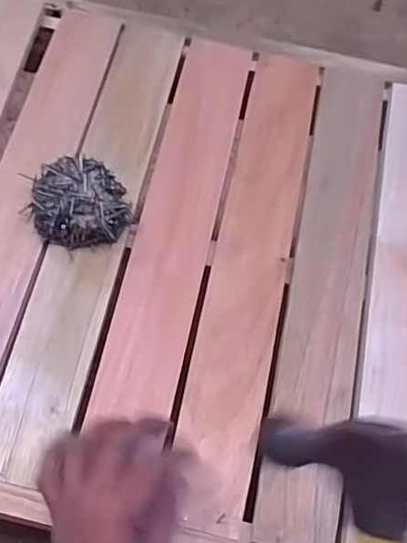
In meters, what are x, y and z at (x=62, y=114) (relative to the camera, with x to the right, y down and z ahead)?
(-0.151, -0.157, 0.600)

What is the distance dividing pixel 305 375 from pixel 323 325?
2.09 inches

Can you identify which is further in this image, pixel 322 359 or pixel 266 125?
pixel 266 125

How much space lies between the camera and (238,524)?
0.414m

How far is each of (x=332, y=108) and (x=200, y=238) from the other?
8.83 inches

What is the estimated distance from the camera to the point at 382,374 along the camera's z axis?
500 millimetres

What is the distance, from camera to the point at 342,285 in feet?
1.771

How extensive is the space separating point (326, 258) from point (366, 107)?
0.203 m

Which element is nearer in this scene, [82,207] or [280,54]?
[82,207]

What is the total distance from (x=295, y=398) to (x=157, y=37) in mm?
439

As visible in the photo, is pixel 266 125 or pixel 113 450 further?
pixel 266 125

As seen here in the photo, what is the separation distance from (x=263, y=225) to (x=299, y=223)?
0.119ft

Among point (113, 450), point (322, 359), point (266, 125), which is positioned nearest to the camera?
point (113, 450)

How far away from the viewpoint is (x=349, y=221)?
1.895 feet

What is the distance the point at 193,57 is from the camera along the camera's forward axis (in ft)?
2.182

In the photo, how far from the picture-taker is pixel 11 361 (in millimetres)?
458

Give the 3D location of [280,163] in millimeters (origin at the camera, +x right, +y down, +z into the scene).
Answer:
(76, -103, 608)

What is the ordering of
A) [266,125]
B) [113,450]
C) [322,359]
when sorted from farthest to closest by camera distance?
[266,125], [322,359], [113,450]

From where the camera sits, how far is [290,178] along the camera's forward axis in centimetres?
59.8

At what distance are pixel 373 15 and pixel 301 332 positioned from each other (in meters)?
1.011

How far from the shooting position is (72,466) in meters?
0.376

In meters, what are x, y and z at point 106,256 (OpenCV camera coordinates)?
(-0.094, -0.009, 0.521)

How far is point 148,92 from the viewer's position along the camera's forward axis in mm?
627
